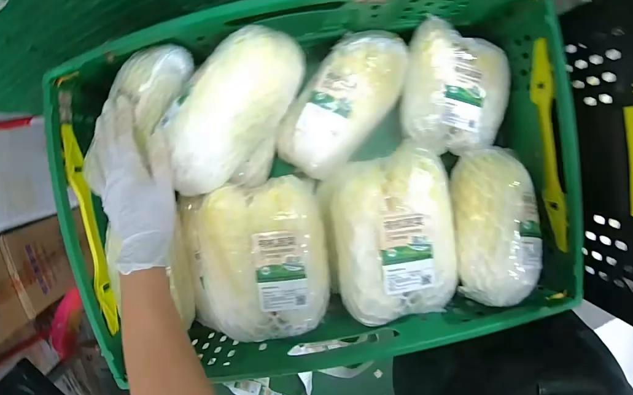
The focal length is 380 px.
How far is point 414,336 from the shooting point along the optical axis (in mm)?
410

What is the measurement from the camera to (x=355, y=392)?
1.243 meters

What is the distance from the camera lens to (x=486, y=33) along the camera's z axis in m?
0.503

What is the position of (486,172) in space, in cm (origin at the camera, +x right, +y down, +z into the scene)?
(19.3, -3.1, 40.2)

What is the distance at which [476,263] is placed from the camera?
15.35 inches

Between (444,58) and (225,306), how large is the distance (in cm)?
41.4

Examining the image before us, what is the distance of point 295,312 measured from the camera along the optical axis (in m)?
0.417

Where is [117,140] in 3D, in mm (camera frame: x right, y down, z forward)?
(-213, -62, 358)

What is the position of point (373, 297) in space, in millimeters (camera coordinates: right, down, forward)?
(61, 109, 398)

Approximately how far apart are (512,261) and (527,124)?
0.202m

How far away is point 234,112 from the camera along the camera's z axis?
0.355 metres

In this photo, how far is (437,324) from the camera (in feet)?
1.349

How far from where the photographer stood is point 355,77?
0.465 m

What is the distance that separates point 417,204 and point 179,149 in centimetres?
25.7

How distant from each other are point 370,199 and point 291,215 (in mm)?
92

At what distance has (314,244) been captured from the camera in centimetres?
43.9
